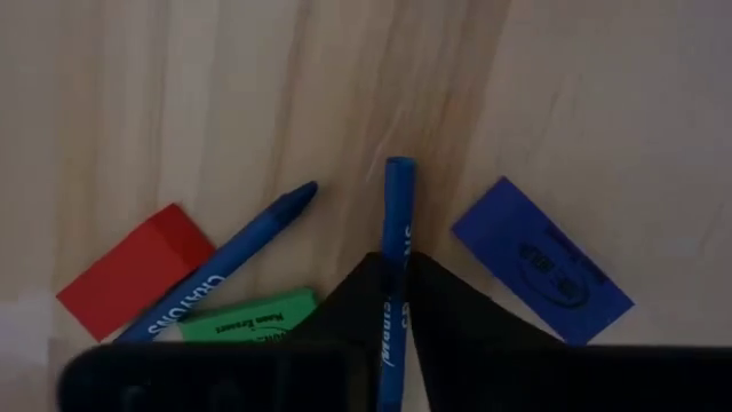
the red eraser at column 135, row 272 lateral side relative to the gripper	left
wrist-cam end effector alignment to the green eraser at column 247, row 317 (mm; count right and up as positive)	-39, 0
range to the blue crayon at column 396, row 247 from gripper tips (mm)	27
the blue eraser at column 541, row 260 in-plane gripper correction (mm; use signs: + is right and up)	28, 17
